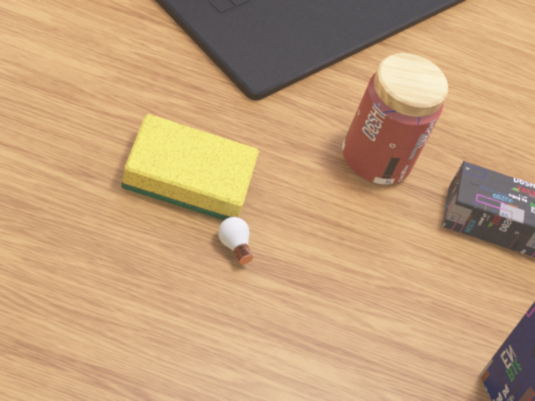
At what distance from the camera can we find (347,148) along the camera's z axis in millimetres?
970

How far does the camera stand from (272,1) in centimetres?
106.8

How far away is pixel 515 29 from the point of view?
3.741 feet

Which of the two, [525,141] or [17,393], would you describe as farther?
[525,141]

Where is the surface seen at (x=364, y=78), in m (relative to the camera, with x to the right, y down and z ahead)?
(0.088, -0.111, 1.051)

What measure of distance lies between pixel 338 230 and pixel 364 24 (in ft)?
0.776

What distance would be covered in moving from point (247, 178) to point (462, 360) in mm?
218

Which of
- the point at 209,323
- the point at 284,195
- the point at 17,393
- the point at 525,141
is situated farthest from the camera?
the point at 525,141

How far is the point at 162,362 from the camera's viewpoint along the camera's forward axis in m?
0.827

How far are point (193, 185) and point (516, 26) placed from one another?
0.423m

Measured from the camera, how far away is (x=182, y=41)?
1027mm

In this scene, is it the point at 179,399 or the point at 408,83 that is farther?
the point at 408,83

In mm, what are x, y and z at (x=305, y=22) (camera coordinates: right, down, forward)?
(35, -164, 1061)

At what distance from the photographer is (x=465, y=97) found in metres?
1.065

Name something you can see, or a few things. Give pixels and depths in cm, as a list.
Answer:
- bulb (236, 238): 88.4 cm

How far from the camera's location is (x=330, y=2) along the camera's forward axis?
108.4 cm

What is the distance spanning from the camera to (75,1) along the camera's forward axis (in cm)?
102.7

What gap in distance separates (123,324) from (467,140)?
0.371m
